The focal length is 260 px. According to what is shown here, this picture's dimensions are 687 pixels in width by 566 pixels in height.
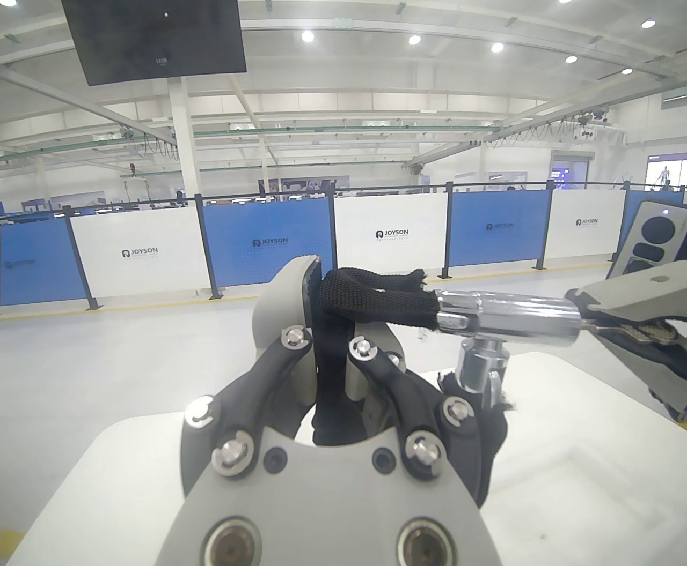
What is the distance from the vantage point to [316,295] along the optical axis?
10.2cm

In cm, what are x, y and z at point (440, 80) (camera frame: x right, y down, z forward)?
(190.4, -361.7, 438.6)

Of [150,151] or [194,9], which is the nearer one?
[194,9]

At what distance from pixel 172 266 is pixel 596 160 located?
27.387 ft

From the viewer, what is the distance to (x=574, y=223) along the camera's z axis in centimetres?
318.5

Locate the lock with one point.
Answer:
(510, 317)

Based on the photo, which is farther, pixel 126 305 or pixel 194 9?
pixel 126 305

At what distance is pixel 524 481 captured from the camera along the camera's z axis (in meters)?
0.325

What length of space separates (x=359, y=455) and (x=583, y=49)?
6.352 metres

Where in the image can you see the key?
[639, 333]

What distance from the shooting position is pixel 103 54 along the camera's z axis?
223.4 cm

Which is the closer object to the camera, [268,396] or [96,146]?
[268,396]

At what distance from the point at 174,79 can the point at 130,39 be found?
97.3cm

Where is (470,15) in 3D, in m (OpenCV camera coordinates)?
(1.835, -3.571, 3.103)

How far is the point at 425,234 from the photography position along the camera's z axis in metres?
3.064

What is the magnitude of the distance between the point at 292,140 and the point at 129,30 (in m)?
3.612

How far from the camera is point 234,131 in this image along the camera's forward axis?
512.3 cm

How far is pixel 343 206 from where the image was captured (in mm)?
2887

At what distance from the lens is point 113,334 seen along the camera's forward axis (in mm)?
2125
